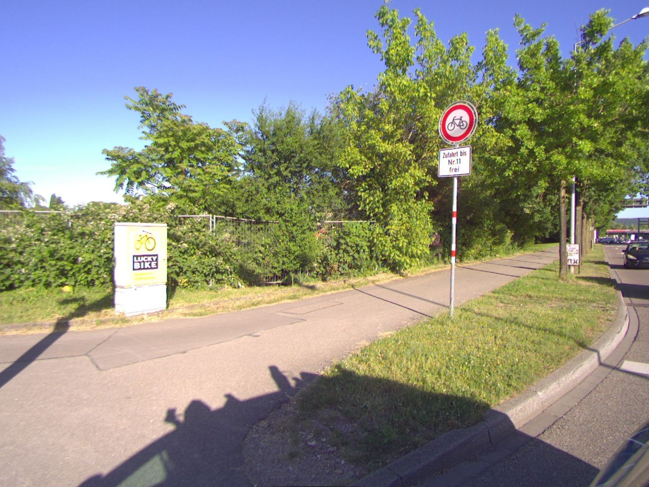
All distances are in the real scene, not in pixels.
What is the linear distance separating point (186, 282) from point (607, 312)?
9.17 meters

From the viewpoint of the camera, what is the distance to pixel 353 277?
1198cm

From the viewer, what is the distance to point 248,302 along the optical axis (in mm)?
7946

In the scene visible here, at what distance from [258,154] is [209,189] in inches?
84.2

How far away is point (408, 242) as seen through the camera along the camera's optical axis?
15.6m

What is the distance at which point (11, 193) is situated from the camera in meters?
29.3

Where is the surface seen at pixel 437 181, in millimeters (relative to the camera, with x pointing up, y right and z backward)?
(2529, 4750, -17074)

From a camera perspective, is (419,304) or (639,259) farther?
(639,259)

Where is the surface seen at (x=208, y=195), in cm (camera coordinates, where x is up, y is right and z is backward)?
(124, -314, -1085)

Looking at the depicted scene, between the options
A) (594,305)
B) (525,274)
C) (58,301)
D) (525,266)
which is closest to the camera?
(58,301)

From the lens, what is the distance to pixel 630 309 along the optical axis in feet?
27.3

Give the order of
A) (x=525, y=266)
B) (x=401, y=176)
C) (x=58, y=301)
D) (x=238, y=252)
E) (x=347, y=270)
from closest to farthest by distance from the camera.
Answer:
1. (x=58, y=301)
2. (x=238, y=252)
3. (x=401, y=176)
4. (x=347, y=270)
5. (x=525, y=266)

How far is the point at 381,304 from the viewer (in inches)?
330

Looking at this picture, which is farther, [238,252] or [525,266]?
[525,266]

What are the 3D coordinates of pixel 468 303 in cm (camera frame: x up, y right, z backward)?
(-119, 296, -836)

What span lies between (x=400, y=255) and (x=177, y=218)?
7353mm

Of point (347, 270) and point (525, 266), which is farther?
point (525, 266)

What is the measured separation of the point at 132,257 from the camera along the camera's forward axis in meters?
6.35

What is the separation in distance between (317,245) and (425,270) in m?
4.54

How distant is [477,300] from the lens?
8724 millimetres

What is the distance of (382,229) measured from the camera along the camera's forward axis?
13.4 metres

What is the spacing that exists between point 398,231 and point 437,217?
5935 mm

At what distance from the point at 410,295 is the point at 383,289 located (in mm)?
1039
